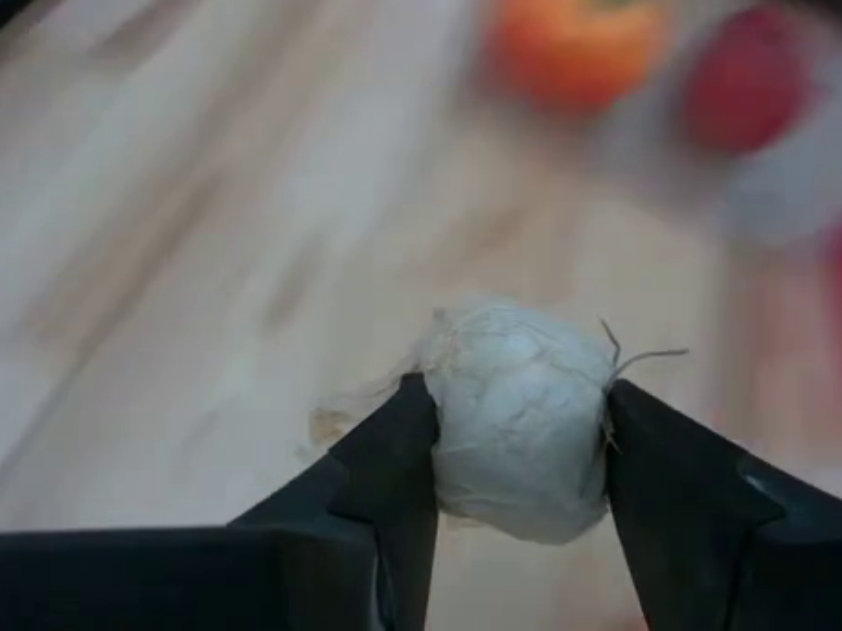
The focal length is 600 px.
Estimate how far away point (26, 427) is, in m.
0.180
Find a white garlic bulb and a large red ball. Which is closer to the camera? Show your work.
White garlic bulb: pixel (517, 372), depth ≈ 10.0 cm
Large red ball: pixel (745, 98), depth ≈ 28.9 cm
Comparison: 10.0 < 28.9
Answer: white garlic bulb
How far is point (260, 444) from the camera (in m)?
0.198
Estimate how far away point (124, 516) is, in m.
0.178
